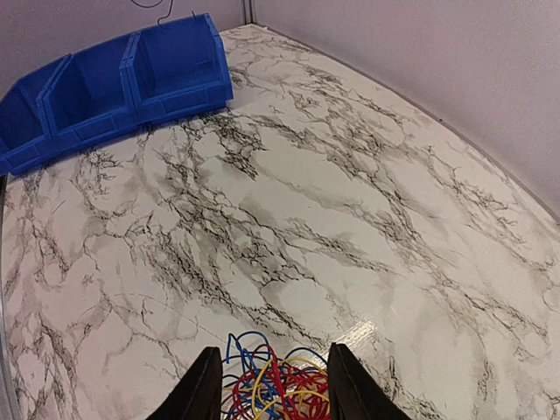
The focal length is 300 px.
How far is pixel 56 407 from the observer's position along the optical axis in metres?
0.202

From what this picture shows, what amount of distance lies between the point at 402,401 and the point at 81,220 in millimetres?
420

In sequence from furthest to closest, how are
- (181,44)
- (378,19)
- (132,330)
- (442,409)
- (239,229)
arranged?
(181,44), (378,19), (239,229), (132,330), (442,409)

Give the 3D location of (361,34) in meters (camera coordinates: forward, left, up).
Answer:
(0.514, -0.176, 0.343)

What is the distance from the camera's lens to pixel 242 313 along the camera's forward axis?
0.270m

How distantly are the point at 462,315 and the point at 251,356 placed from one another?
0.691ft

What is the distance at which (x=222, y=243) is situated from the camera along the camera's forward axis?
318 millimetres

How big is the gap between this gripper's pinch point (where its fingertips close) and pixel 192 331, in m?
0.193

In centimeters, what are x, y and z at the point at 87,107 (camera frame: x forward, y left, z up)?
(51.9, 38.4, 20.8)

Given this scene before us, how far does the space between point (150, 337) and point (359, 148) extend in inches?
13.66

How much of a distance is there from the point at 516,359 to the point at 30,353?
1.710 ft

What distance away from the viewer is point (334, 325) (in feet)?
0.845

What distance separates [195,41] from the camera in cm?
55.6

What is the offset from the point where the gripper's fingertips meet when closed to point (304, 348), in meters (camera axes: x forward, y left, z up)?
(0.153, -0.026, -0.072)

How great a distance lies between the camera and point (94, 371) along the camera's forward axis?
230 mm

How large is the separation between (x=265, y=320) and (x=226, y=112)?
337mm

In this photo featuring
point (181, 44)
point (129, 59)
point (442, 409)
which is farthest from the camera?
point (181, 44)

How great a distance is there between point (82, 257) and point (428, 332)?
15.25 inches

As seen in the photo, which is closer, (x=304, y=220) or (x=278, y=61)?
(x=304, y=220)

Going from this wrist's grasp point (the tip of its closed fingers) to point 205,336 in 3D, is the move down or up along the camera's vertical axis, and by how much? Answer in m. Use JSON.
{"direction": "down", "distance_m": 0.066}

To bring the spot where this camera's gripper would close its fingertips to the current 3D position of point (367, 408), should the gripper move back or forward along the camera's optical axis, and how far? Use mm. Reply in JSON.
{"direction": "back", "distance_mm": 36}

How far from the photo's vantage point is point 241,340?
9.98 inches

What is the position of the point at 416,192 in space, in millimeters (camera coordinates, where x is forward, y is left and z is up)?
(349, -179, 19)

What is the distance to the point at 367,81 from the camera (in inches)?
20.43

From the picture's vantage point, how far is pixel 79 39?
0.577 metres

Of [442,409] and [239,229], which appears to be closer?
[442,409]
